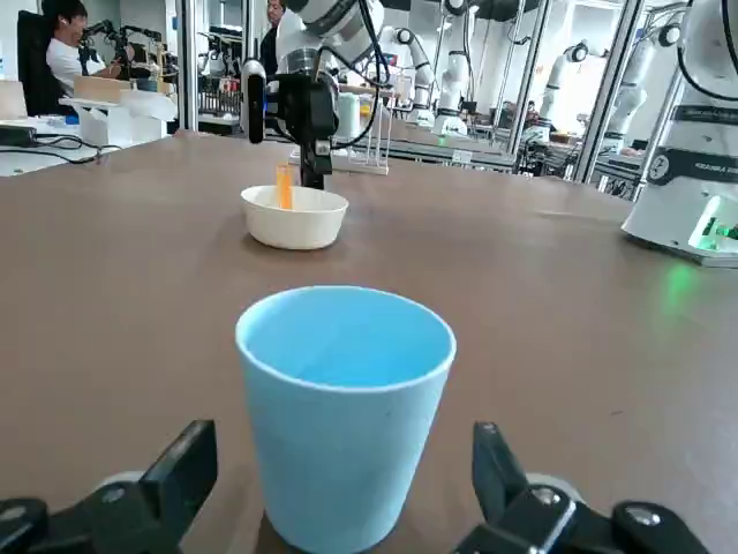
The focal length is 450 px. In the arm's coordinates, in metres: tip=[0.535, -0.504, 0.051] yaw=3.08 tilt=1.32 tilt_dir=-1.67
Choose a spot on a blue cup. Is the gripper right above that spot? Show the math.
Blue cup: pixel (346, 428)
Going straight down, the gripper lands at: (334, 539)
Offset right in the picture ~ -0.001 m
Offset up in the picture ~ -0.018 m (measured parallel to the ground, though from here the point appears above the landing spot)
Picture right, in the arm's axes = (cos(yaw), sin(yaw)) = (cos(3.08), sin(3.08)) = (-0.998, 0.062)
Picture up, in the arm's axes = (-sin(yaw), cos(yaw)) = (-0.062, -0.998)
Move = offset right * picture right + offset up * picture up = -0.001 * (-0.998, 0.062) + (-0.018) * (-0.062, -0.998) = (0.002, 0.018) m
Target = tip + move = (0.535, -0.504) + (0.002, 0.018) = (0.537, -0.486) m
Distance to move = sqrt(0.002**2 + 0.018**2) = 0.018 m
Lined up (within 0.02 m)? 0.018 < 0.02, so yes
